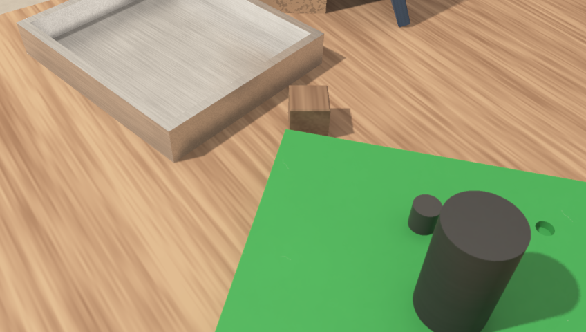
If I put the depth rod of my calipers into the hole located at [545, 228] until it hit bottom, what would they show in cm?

Approximately 0.4 cm.

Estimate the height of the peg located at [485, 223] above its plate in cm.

Approximately 4.9 cm.

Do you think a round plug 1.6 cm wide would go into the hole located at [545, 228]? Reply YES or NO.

NO.

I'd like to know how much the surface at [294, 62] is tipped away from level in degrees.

Approximately 90 deg.

